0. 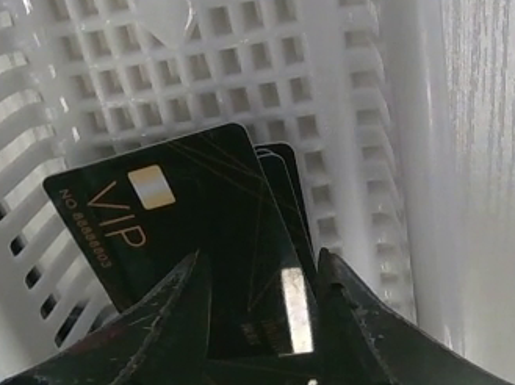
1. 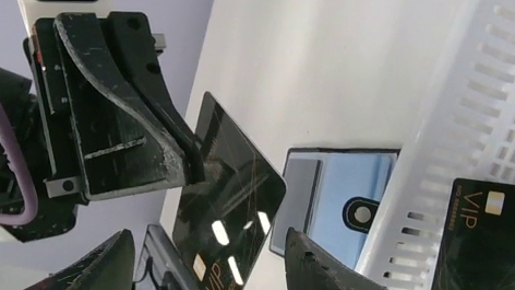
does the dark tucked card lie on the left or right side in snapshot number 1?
Right.
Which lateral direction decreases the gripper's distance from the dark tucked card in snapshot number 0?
Left.
